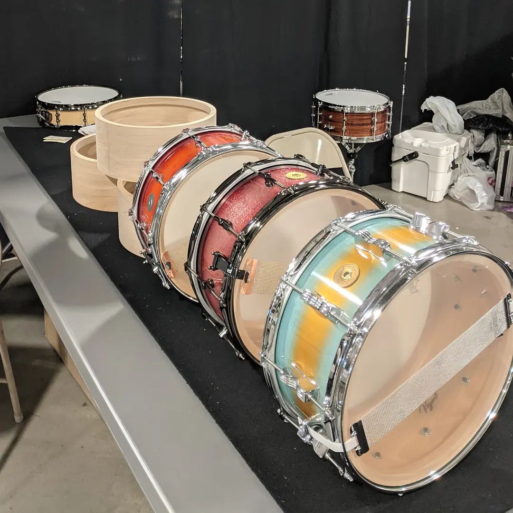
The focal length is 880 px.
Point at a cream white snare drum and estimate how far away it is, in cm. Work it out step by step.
Location: (185, 194)
Edges: (149, 261), (229, 124)
Size in the image = √((229 − 149)² + (261 − 124)²) = 159 px
Physical size ≈ 35.1 cm
Distance from the camera = focal length × physical size / size in the image = 880 × 35.1 / 159 = 194.3 cm
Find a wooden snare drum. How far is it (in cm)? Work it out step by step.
Location: (353, 114)
Edges: (312, 108), (391, 120)
Size in the image = √((391 − 312)² + (120 − 108)²) = 80 px
Physical size ≈ 31.4 cm
Distance from the camera = focal length × physical size / size in the image = 880 × 31.4 / 80 = 345.4 cm
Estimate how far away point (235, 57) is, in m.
3.427
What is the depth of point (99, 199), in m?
2.473
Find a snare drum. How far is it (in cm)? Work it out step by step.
Location: (261, 238)
Edges: (206, 312), (316, 165)
Size in the image = √((316 − 206)² + (312 − 165)²) = 184 px
Physical size ≈ 36.6 cm
Distance from the camera = focal length × physical size / size in the image = 880 × 36.6 / 184 = 175.0 cm
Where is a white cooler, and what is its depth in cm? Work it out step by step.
Location: (428, 161)
Edges: (397, 190), (466, 130)
Size in the image = √((466 − 397)² + (190 − 130)²) = 91 px
Physical size ≈ 40.6 cm
Distance from the camera = focal length × physical size / size in the image = 880 × 40.6 / 91 = 392.6 cm
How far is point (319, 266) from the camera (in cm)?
153.8
